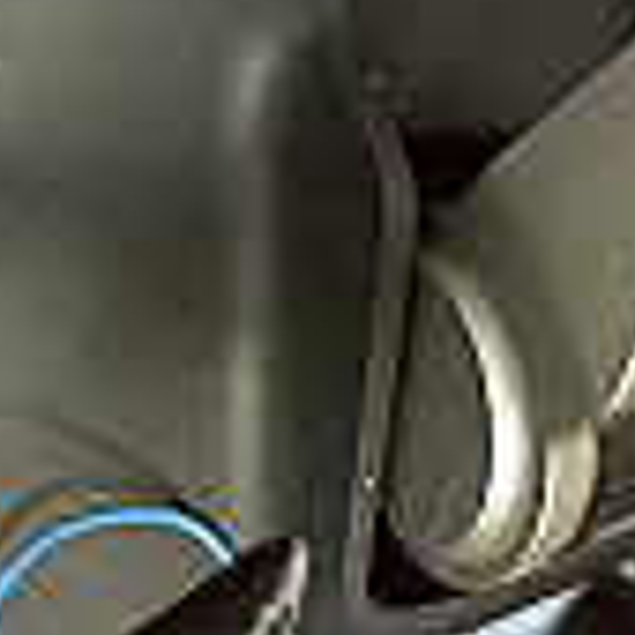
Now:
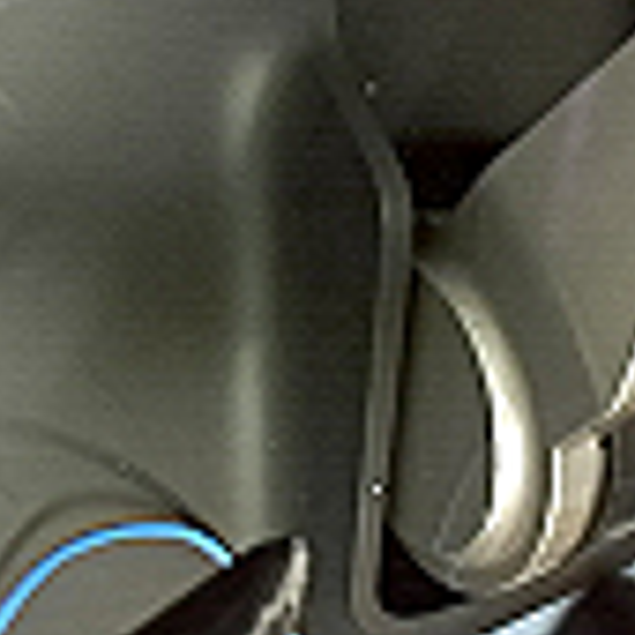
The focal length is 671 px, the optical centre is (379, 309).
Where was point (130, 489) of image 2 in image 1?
[123, 474]
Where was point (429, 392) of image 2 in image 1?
[427, 386]
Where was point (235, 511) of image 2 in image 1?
[227, 499]
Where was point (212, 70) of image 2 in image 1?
[219, 57]
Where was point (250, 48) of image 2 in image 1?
[259, 29]
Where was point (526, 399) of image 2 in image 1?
[525, 395]
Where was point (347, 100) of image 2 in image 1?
[354, 92]
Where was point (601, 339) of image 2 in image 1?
[601, 338]
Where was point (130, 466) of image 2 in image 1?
[124, 452]
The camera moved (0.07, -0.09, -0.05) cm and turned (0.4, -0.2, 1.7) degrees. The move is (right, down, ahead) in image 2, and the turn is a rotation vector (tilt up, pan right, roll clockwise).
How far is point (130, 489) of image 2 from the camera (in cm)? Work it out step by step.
In image 1: (123, 474)
Lens distortion: small
With the camera's turn undone = (123, 474) rotated by (-0.4, 0.2, -1.7) degrees = (130, 486)
Shift in y = 486 - 489 = -3 px, too small to triangulate
Depth ~ 21.6 cm
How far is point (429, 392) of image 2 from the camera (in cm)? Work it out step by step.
In image 1: (427, 386)
Lens distortion: small
With the camera's turn undone = (427, 386) rotated by (-0.4, 0.2, -1.7) degrees = (432, 389)
Shift in x = 432 - 429 = 3 px, too small to triangulate
Depth ~ 20.9 cm
